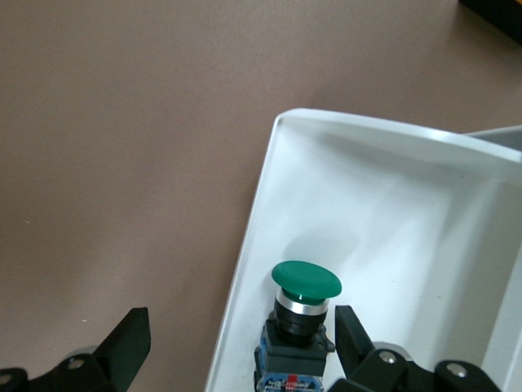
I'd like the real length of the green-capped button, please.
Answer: about 3.7 cm
